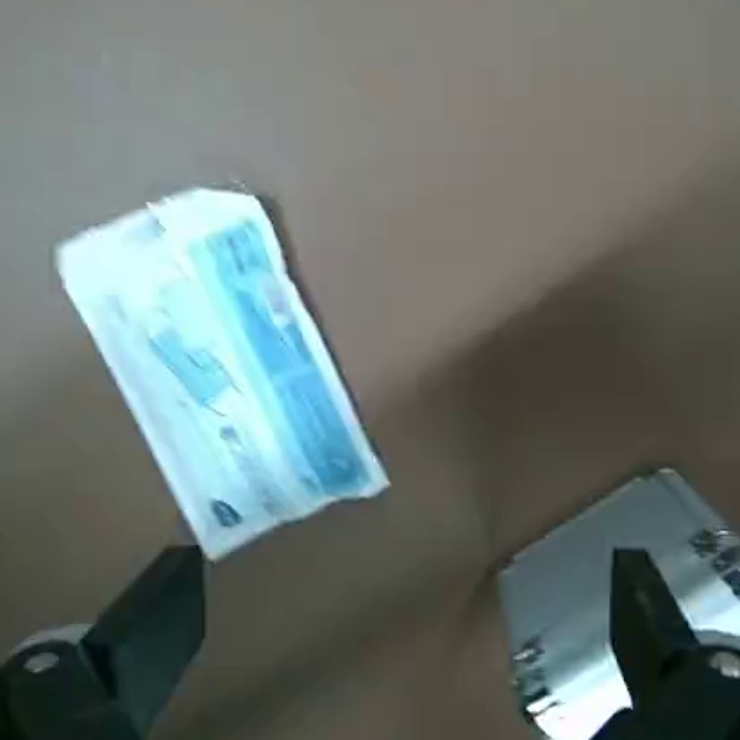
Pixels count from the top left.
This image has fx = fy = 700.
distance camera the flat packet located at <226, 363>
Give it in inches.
It's 18.7 in away.
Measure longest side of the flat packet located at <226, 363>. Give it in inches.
9.6 in or so.
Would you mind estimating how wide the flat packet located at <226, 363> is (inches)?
The flat packet located at <226, 363>: about 5.7 in.
